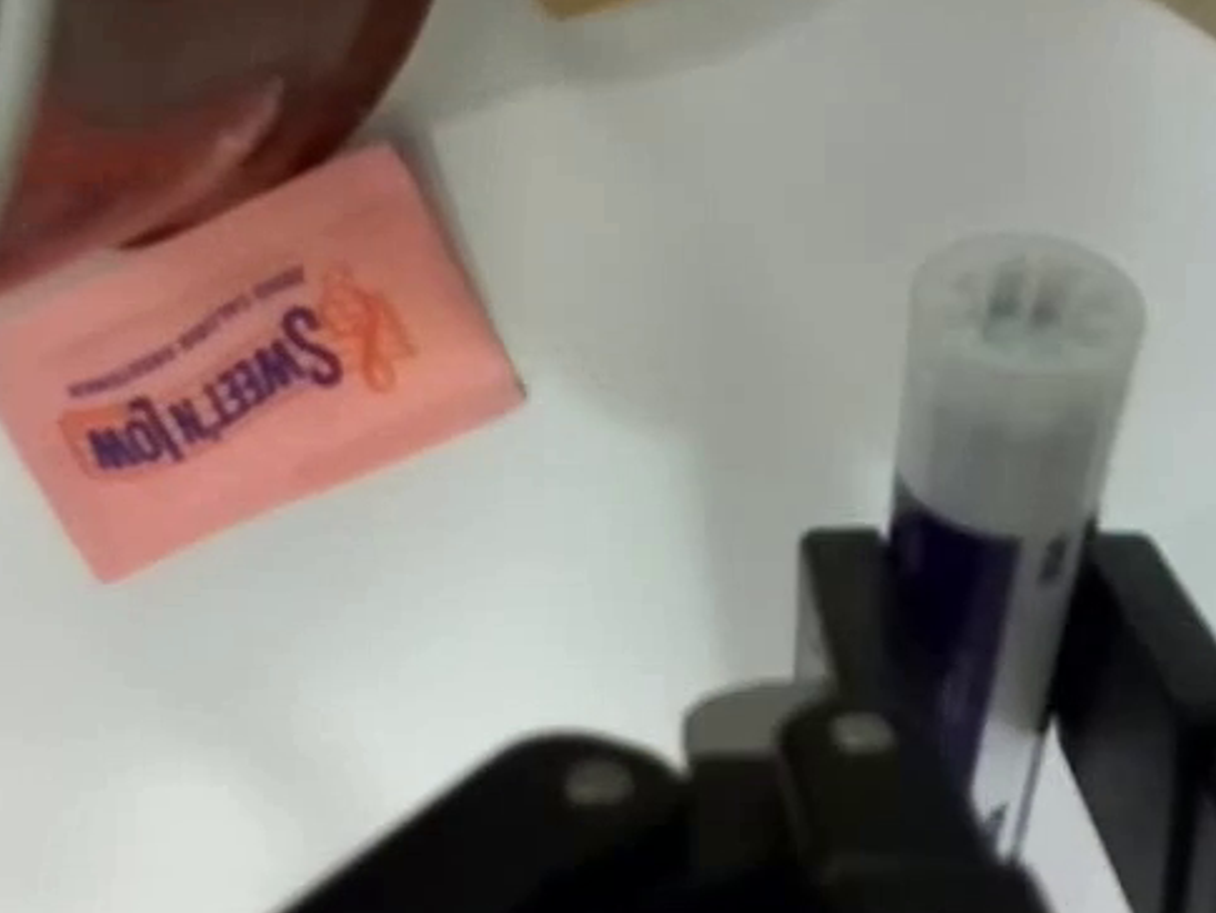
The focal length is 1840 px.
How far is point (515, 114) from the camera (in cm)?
20.5
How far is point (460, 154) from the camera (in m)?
0.21
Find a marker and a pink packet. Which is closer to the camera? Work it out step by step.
Marker: at (1031, 314), depth ≈ 14.7 cm
Pink packet: at (216, 377), depth ≈ 21.2 cm
Comparison: 14.7 < 21.2
Closer: marker
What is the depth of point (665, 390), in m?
0.21
